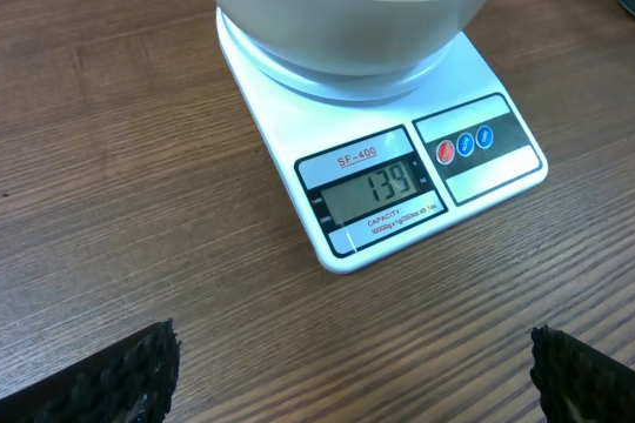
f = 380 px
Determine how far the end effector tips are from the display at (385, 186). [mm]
118 mm
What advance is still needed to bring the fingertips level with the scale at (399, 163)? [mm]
128 mm
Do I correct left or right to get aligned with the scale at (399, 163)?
Right
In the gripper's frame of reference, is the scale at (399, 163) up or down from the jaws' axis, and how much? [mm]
Up by 4 mm
